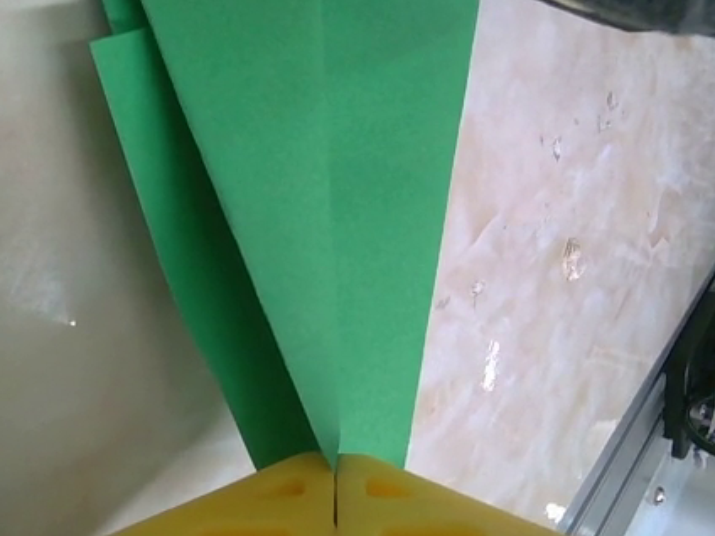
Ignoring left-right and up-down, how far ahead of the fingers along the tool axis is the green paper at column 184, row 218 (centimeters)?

1.1 cm

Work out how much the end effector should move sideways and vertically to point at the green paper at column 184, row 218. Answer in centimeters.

2.0 cm to the left and 3.7 cm up

